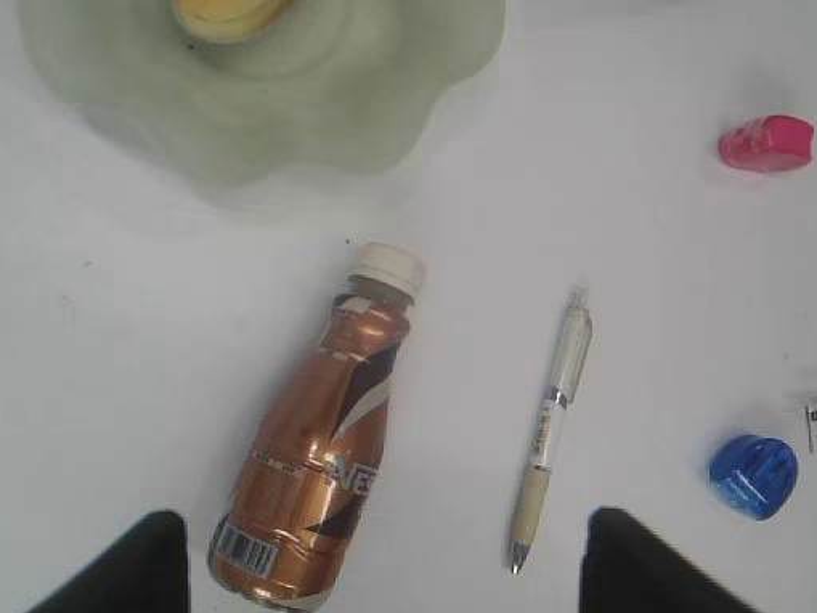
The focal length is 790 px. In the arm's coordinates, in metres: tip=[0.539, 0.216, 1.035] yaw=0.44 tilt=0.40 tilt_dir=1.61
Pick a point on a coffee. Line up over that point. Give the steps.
Coffee: pixel (320, 466)
Where the gripper would land: (295, 434)
Error right in the picture ~ 0.011 m
Error up in the picture ~ -0.013 m
Picture right, in the arm's axes = (cos(yaw), sin(yaw)) = (cos(0.44), sin(0.44)) = (0.905, 0.426)
Picture up, in the arm's axes = (-sin(yaw), cos(yaw)) = (-0.426, 0.905)
Move = error right * picture right + error up * picture up = 0.011 * (0.905, 0.426) + (-0.013) * (-0.426, 0.905) = (0.015, -0.007) m
Goal = tip + move = (0.539, 0.216) + (0.015, -0.007) = (0.554, 0.209) m
Length of the move = sqrt(0.015**2 + (-0.007)**2) = 0.017 m
Already lined up (within 0.02 m)? 0.017 < 0.02, so yes
